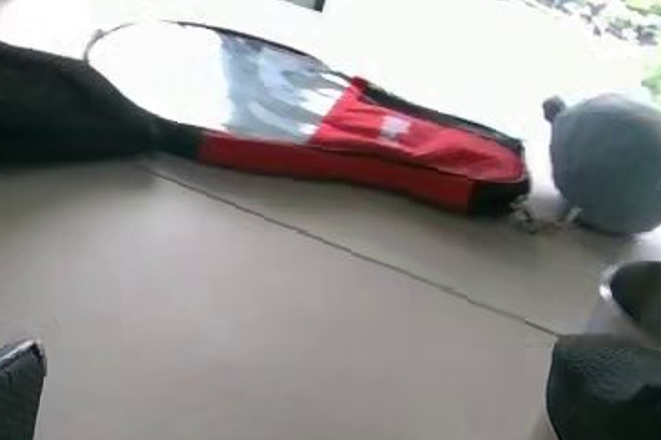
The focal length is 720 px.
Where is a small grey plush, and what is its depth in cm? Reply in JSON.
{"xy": [620, 163], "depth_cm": 37.7}
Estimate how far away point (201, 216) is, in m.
0.337
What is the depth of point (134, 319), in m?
0.267
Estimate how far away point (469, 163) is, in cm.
38.8
